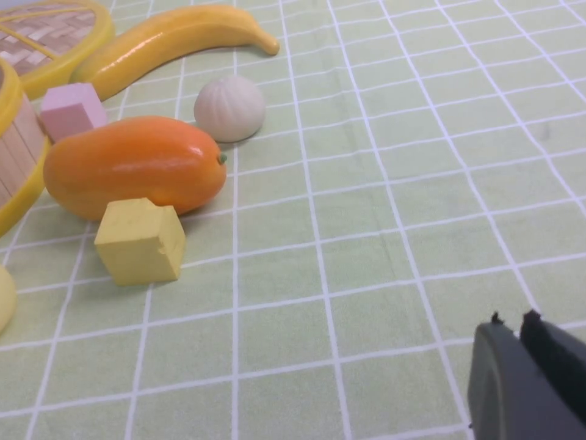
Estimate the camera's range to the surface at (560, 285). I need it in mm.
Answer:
around 280 mm
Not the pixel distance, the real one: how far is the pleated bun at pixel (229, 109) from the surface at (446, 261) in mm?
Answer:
around 186 mm
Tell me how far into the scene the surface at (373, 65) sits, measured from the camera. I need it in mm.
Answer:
around 460 mm
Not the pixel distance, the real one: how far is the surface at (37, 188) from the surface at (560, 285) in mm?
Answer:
around 347 mm
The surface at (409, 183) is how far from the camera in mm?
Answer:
around 351 mm
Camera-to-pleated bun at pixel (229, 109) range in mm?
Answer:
around 392 mm
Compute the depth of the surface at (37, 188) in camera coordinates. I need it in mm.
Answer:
around 403 mm
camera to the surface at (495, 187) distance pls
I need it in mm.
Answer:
around 337 mm
